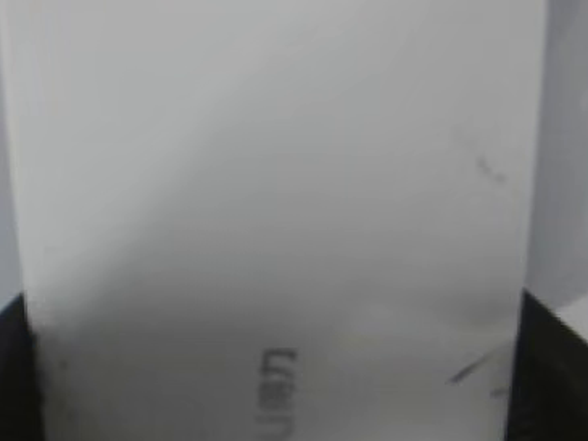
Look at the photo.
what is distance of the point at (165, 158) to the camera Around 9.1 centimetres.
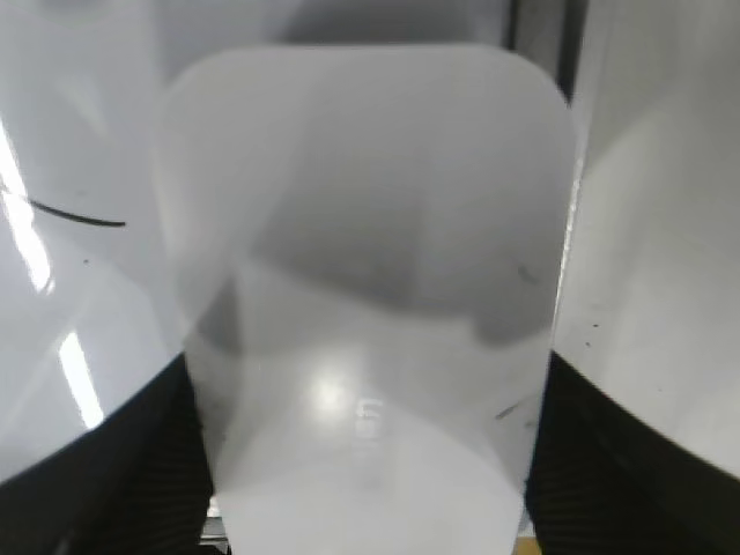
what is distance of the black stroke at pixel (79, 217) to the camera Around 12.6 centimetres.
